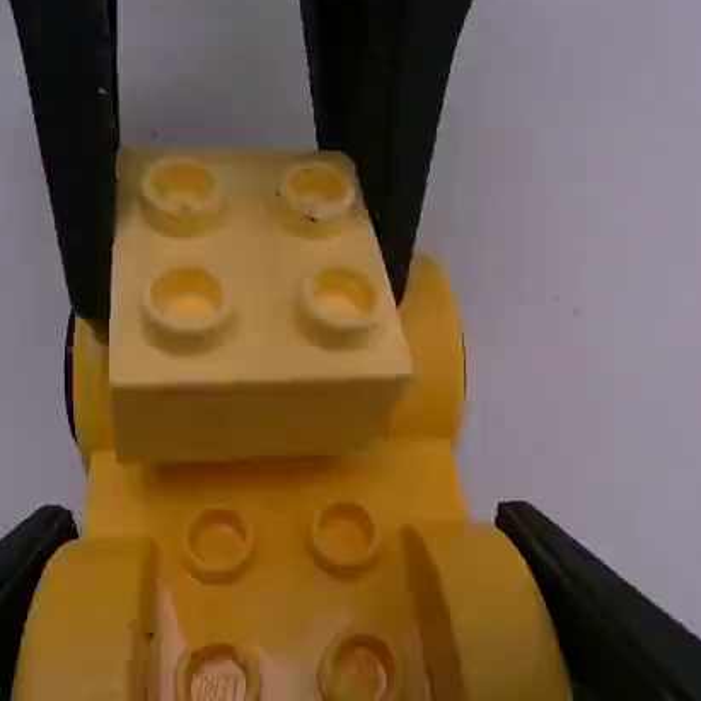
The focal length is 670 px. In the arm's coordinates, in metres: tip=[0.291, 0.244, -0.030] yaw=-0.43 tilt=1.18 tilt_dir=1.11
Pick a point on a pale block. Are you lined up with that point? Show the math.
Pale block: at (253, 292)
Spot straight below the gripper: (293, 544)
Gap right in the picture ~ -0.007 m
Gap up in the picture ~ 0.015 m
Picture right, in the arm's axes = (cos(yaw), sin(yaw)) = (cos(-0.43), sin(-0.43)) = (0.909, -0.417)
Picture up, in the arm's axes = (-sin(yaw), cos(yaw)) = (0.417, 0.909)
Move = gap right * picture right + gap up * picture up = -0.007 * (0.909, -0.417) + 0.015 * (0.417, 0.909) = (0.000, 0.017) m
Target = tip + move = (0.291, 0.244) + (0.000, 0.017) = (0.291, 0.261) m
Distance to move = sqrt(0.000**2 + 0.017**2) = 0.017 m
Lined up (within 0.02 m)? 0.017 < 0.02, so yes
